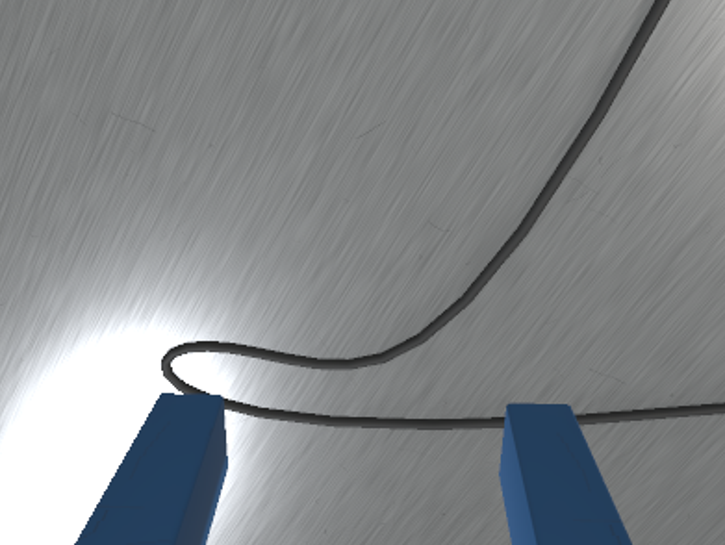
How far is pixel [534, 241] from where the picture was taken?
Options: 0.38 m | 0.24 m
0.24 m
For this image, determine the depth of pixel [458, 506].
Options: 0.29 m | 0.53 m
0.29 m
Quick check: how far is pixel [534, 241] from pixel [458, 506]?
Options: 0.02 m | 0.01 m | 0.05 m | 0.11 m
0.11 m
What distance is pixel [484, 319] from the camera at?
Options: 0.25 m | 0.53 m
0.25 m
Checking: how far is pixel [379, 410] from pixel [310, 169]?
Options: 0.09 m | 0.15 m | 0.24 m | 0.05 m
0.09 m
Estimate the distance between the camera and pixel [590, 301].
Options: 0.25 m | 0.12 m
0.25 m
Measure how far pixel [590, 301] and pixel [588, 403] are from each other. A rough figure will do.
0.04 m
